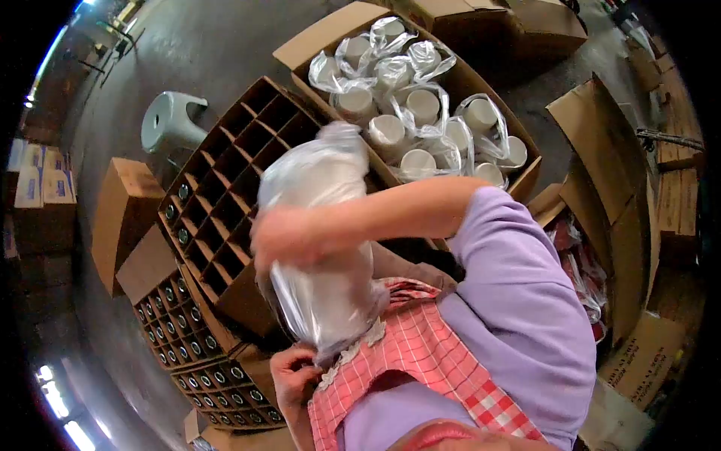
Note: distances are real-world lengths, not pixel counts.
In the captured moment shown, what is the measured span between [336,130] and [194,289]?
742 millimetres

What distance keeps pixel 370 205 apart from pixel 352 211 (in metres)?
0.020

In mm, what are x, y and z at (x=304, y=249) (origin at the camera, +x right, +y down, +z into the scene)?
(-59, 25, 260)

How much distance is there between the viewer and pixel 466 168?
21.43 inches

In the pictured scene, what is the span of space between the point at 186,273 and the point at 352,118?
748mm

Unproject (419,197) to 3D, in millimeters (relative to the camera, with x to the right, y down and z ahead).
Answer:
(69, -33, 251)

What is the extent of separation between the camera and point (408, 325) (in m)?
0.264

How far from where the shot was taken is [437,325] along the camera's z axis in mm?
226

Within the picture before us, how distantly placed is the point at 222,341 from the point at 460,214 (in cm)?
85.9

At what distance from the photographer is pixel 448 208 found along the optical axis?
256mm

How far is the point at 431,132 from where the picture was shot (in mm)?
509

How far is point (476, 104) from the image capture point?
53.9cm

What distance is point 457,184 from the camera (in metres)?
0.260

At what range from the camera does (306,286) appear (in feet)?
0.961

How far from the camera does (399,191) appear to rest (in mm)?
251

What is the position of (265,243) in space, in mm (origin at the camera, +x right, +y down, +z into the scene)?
(-108, 19, 261)

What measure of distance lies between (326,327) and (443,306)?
0.153m
